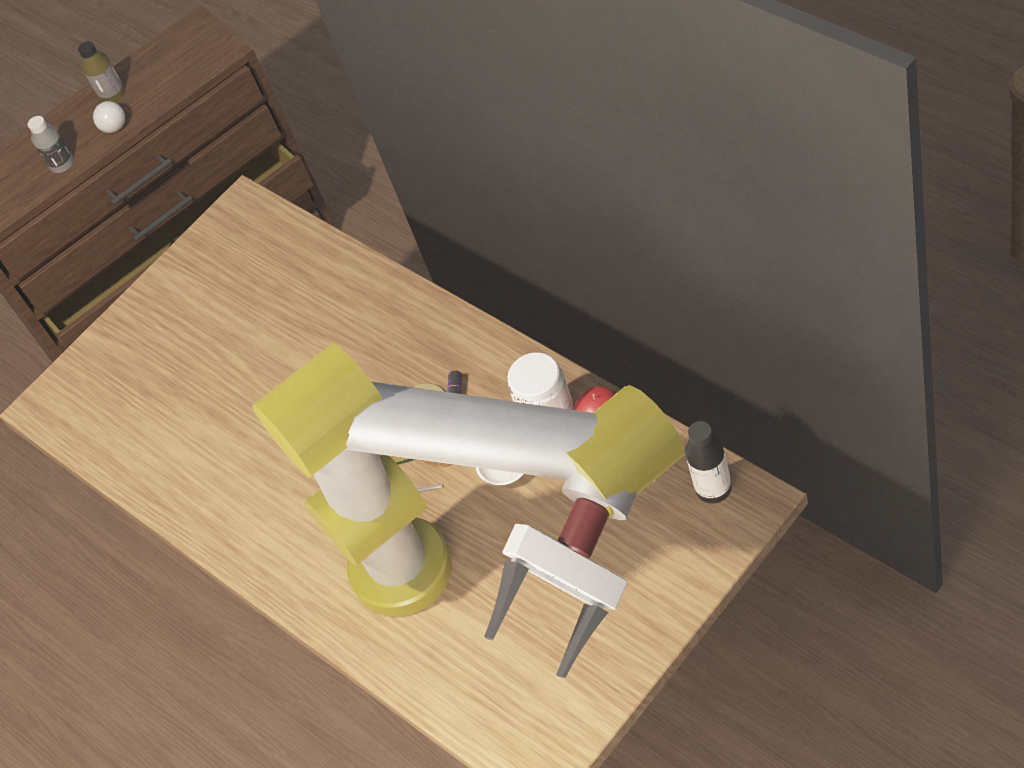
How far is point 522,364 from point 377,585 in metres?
0.358

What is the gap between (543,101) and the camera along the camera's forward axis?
2.664m

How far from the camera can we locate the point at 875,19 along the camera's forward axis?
3.810 meters

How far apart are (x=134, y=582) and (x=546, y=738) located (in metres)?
1.361

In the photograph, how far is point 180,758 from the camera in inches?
125.57

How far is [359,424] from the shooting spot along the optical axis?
6.737 ft

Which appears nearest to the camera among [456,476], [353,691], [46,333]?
[456,476]

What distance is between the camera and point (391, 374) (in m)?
2.668

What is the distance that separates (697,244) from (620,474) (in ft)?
2.271

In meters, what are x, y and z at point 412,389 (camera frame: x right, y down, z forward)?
(-0.115, 0.006, 2.086)

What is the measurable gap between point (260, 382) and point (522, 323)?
2.596 ft

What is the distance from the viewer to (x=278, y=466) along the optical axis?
261.9 cm

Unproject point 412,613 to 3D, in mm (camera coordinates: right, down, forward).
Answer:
(-133, 308, 2429)

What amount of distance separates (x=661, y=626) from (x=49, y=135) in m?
1.541

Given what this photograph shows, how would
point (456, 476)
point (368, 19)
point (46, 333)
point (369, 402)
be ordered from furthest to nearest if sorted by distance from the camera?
point (46, 333)
point (368, 19)
point (456, 476)
point (369, 402)

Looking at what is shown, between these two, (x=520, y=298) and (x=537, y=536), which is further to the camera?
(x=520, y=298)

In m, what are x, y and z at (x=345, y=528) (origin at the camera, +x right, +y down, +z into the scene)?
(-0.208, 0.181, 2.267)

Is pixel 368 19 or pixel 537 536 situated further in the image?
pixel 368 19

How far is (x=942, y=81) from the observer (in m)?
3.675

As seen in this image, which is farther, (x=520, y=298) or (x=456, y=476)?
(x=520, y=298)

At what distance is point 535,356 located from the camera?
8.128 ft

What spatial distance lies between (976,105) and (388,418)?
1.987 metres

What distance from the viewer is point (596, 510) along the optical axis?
2093 mm
